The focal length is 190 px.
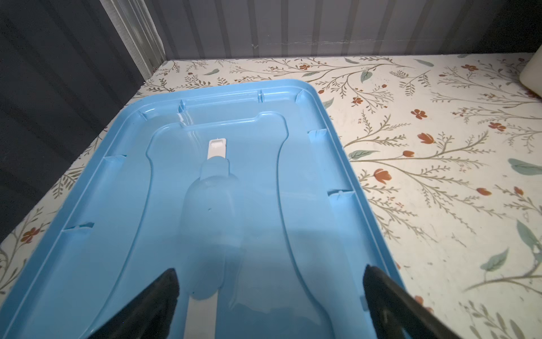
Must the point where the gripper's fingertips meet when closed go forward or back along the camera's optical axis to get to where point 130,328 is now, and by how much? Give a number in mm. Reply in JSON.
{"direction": "back", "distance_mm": 31}

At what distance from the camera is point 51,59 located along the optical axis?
0.237 metres

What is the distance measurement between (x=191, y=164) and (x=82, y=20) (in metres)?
0.284

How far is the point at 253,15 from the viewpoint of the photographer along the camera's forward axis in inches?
13.13

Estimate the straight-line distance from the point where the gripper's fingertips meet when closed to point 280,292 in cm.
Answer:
3.8

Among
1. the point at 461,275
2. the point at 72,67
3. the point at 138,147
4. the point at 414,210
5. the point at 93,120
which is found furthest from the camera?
the point at 93,120

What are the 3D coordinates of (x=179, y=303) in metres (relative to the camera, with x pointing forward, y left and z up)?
(0.124, 0.060, -0.082)

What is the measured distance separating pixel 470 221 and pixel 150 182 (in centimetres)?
27.6

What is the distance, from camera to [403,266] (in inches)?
5.27

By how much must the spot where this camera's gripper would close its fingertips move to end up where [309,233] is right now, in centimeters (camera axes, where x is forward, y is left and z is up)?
(4.9, -2.9, 0.6)

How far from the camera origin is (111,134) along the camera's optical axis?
0.215 metres

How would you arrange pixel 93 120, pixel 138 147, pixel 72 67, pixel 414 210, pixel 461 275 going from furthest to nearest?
pixel 93 120 > pixel 72 67 > pixel 138 147 > pixel 414 210 > pixel 461 275

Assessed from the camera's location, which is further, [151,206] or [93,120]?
[93,120]

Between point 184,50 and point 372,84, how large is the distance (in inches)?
14.26

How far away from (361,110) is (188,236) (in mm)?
228

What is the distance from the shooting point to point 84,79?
27.6cm

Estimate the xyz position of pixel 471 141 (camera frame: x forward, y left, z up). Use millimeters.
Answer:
(195, -205, 27)

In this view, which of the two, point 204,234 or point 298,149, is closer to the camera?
point 204,234

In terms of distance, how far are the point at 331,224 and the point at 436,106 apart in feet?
0.685

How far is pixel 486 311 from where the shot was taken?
0.117 metres

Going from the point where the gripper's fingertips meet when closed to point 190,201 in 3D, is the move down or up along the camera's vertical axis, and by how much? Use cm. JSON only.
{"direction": "up", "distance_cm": 2.4}

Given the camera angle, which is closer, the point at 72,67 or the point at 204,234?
the point at 204,234

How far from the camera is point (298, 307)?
0.118 m

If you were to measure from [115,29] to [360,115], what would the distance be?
420 millimetres

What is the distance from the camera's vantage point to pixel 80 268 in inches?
5.49

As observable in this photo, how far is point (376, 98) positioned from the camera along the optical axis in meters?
0.249

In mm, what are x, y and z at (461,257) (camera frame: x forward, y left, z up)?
(135, -135, -58)
